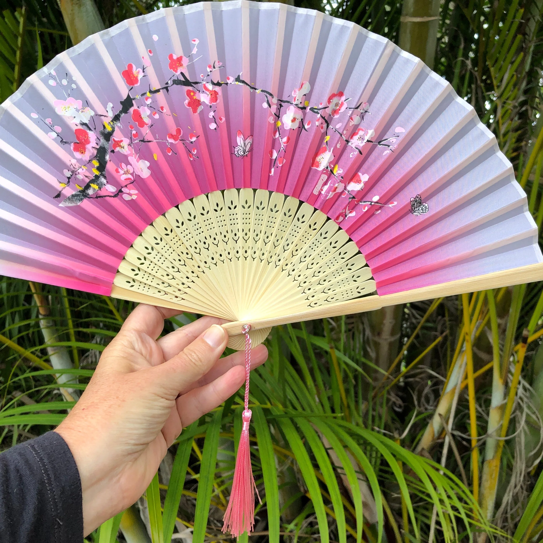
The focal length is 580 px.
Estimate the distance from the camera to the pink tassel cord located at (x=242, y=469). 37.2 centimeters
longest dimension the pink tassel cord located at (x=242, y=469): 13.5 centimeters
